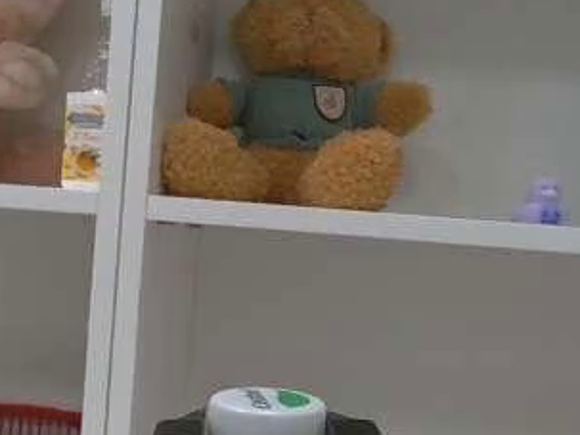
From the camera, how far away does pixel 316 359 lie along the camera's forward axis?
787 millimetres

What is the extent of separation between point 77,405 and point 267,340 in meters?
0.221

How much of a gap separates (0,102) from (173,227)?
8.03 inches

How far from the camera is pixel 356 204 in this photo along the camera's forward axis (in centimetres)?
58.8

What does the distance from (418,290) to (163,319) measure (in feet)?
0.910

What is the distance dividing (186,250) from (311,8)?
253mm

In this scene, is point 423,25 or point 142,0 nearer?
point 142,0

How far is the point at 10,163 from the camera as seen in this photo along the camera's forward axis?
742 millimetres

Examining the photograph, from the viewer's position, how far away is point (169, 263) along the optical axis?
0.660 meters

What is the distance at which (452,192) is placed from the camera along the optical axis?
78.9 centimetres

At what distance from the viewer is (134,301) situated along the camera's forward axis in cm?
55.7

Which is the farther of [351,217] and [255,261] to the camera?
[255,261]

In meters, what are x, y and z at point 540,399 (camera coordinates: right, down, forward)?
(0.254, 0.185, 0.771)

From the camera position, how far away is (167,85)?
0.602 metres

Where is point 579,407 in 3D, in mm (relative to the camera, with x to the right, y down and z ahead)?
(291, 192, 769)

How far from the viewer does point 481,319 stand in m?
0.777

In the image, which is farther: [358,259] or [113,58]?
[358,259]
